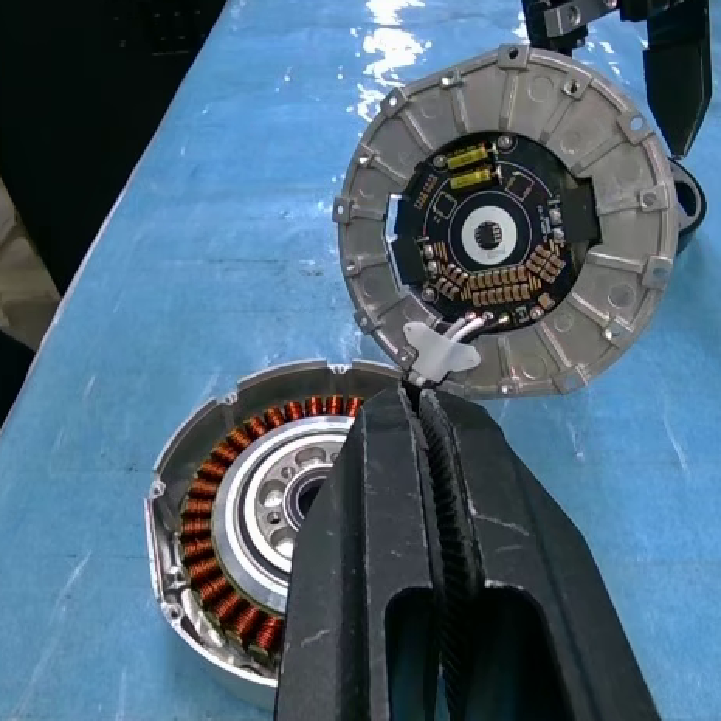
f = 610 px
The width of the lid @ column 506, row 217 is 9.1 cm.
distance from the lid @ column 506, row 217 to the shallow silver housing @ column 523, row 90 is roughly 3.2 cm
